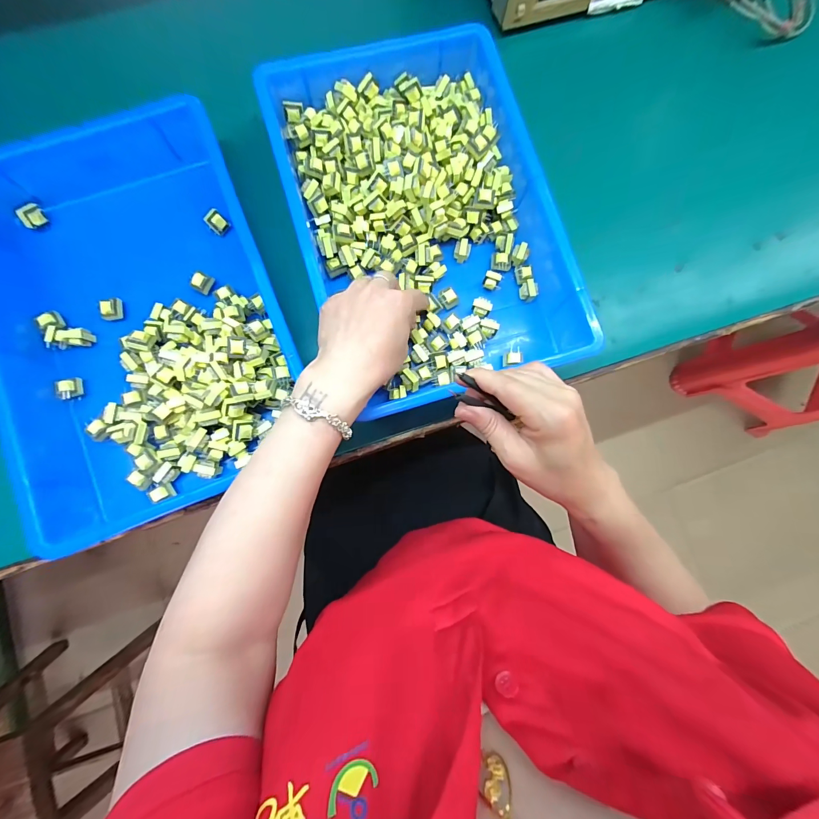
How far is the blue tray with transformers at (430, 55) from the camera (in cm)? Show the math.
Edge pixels: (405, 37), (499, 367)
Physical size ≈ 35.5 cm
Apparent size = √((499 − 405)² + (367 − 37)²) = 343 px
Focal length ≈ 360 px
Distance = focal length × physical size / apparent size = 360 × 35.5 / 343 = 37.3 cm
